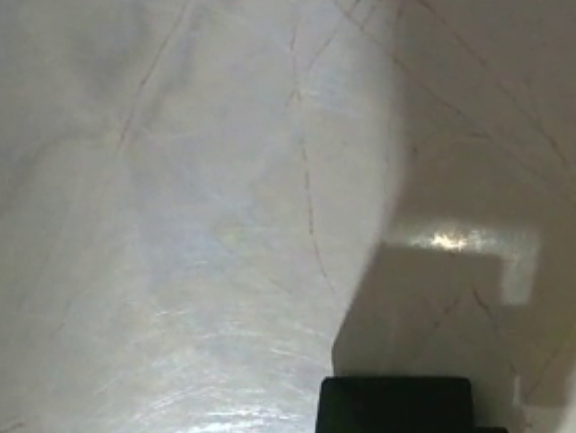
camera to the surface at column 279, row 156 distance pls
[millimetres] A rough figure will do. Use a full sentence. Seen from the camera, the surface at column 279, row 156 lies at a depth of 90mm.
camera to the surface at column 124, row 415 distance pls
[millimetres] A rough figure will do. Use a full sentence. Seen from the camera, the surface at column 124, row 415 lies at a depth of 115mm.
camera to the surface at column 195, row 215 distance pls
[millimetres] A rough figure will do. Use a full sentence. Seen from the camera, the surface at column 195, row 215 lies at a depth of 96mm.
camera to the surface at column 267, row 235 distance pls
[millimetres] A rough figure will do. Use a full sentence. Seen from the camera, the surface at column 267, row 235 lies at a depth of 95mm.
